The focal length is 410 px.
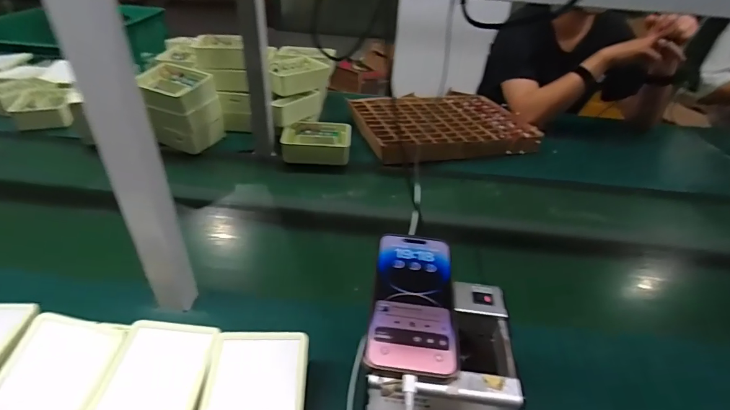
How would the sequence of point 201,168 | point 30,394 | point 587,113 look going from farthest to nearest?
point 587,113, point 201,168, point 30,394

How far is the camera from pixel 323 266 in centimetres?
68.9

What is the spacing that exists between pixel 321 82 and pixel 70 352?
30.29 inches

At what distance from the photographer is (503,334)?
1.217ft

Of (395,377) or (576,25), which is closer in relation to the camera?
(395,377)

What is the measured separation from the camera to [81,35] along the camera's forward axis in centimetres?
34.9

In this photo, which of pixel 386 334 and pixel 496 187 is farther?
pixel 496 187

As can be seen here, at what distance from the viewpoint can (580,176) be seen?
1.358m

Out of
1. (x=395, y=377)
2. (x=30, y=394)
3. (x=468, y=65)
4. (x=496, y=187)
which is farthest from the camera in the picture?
(x=468, y=65)

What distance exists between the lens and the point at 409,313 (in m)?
0.370

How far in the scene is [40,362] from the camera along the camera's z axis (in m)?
0.423

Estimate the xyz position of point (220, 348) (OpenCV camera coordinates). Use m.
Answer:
(-0.155, 0.155, 0.435)

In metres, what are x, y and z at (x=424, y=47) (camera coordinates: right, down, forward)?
(0.319, -0.847, 2.185)

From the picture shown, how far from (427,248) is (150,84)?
73.2 cm

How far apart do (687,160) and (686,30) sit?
15.44 inches

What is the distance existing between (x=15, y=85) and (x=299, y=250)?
36.87 inches

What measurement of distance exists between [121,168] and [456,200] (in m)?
0.635

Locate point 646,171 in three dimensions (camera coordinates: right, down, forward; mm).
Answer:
(852, -100, 1229)

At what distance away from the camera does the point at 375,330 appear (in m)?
0.353

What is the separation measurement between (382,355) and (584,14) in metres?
1.107

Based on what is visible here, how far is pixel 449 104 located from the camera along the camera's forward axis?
43.24 inches

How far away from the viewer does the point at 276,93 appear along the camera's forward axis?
90.7 centimetres

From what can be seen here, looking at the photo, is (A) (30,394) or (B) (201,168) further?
(B) (201,168)
